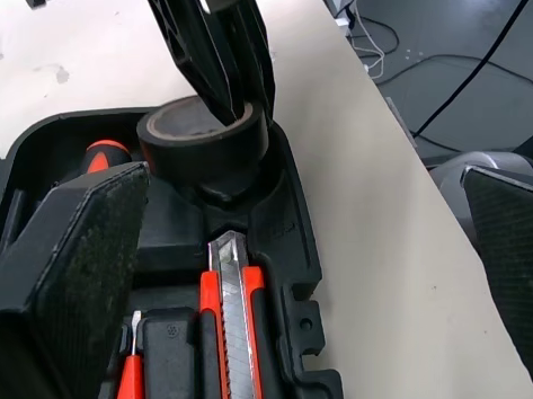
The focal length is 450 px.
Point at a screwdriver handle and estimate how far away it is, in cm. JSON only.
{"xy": [107, 153], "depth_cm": 21.2}
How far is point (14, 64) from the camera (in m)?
0.33
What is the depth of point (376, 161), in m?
0.28
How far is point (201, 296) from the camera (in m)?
0.19
